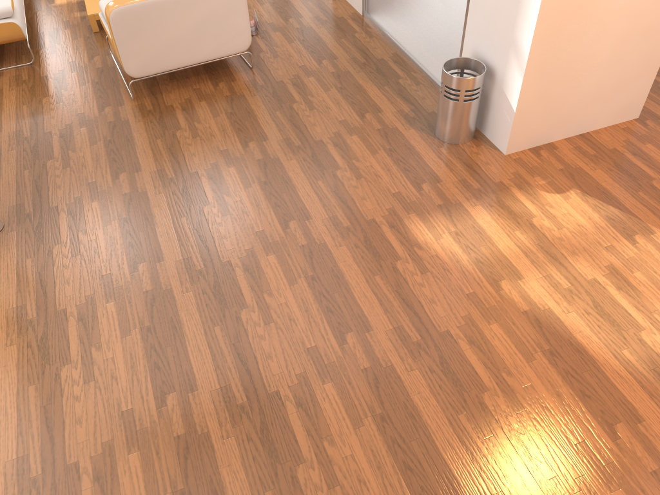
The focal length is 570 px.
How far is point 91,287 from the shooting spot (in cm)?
279

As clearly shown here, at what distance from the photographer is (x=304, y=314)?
104 inches

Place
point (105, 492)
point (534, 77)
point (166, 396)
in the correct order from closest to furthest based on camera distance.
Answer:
point (105, 492) → point (166, 396) → point (534, 77)

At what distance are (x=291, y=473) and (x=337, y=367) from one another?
49cm

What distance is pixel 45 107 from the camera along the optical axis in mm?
3972

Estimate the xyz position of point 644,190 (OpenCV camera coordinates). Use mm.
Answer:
(1753, -318, 3183)

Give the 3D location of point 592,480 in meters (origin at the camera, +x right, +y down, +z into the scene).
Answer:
(0.95, 0.85, 2.08)

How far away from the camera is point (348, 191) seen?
10.7 ft

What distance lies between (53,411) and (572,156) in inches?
120

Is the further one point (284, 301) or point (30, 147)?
point (30, 147)

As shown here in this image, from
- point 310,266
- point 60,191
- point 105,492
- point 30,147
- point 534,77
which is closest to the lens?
point 105,492

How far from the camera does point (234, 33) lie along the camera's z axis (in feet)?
13.1

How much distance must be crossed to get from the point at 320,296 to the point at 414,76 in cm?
214

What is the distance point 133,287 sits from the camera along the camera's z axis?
2789mm

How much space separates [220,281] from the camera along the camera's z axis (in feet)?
9.18

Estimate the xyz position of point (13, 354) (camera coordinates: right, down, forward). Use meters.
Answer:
(-1.40, 0.48, 2.53)

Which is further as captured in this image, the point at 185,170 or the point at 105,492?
the point at 185,170

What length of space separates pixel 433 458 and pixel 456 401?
0.26 meters

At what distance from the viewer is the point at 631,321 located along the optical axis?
256 cm

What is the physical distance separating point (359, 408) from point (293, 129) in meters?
2.02

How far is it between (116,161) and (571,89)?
273 centimetres

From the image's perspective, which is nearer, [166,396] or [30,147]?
[166,396]

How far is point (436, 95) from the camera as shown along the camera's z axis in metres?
3.94
